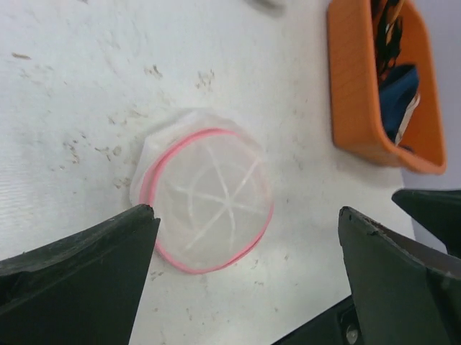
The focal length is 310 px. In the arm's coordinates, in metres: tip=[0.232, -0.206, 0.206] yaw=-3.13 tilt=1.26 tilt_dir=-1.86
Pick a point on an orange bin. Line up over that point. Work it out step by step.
Orange bin: pixel (358, 132)
Where the gripper would land: (109, 233)
Gap right in the picture ≈ 0.340 m
Gap up in the picture ≈ 0.177 m
Picture right, in the arm's axes = (cos(yaw), sin(yaw)) = (cos(-3.13), sin(-3.13)) = (-1.000, -0.012)
Picture up, in the arm's axes = (-sin(yaw), cos(yaw)) = (0.012, -1.000)
Move = gap right · picture right + gap up · picture up = 0.340 · (-1.000, -0.012) + 0.177 · (0.012, -1.000) = (-0.338, -0.181) m
New position = tip + move = (0.232, -0.206) + (-0.338, -0.181) = (-0.106, -0.387) m
Distance to move = √((-0.338)² + (-0.181)²) = 0.383 m
Already lined up (within 0.02 m)? 0.383 ≥ 0.02, so no
